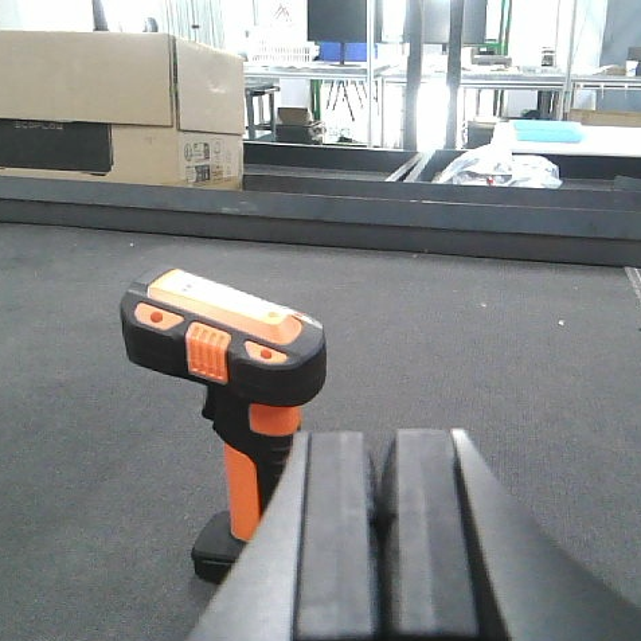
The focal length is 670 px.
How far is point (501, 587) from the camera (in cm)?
7.7
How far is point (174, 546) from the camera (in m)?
0.431
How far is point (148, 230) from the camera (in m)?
1.060
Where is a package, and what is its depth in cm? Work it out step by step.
Position in the image: (101, 106)
Opposite edges: (91, 179), (98, 32)
Apparent size = sqrt((98 - 91)^2 + (179 - 32)^2) = 147 px
Actual size: about 21.7 cm
Distance = focal length * actual size / apparent size = 670 * 21.7 / 147 = 98.9 cm
